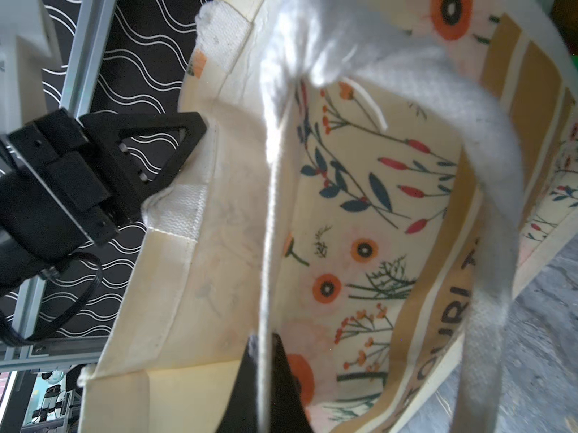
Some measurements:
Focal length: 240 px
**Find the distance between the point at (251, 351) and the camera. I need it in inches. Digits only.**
3.2

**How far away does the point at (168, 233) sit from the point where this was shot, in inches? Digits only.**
6.4

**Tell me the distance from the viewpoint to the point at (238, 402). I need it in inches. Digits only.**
2.5

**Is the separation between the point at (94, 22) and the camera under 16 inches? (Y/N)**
Y

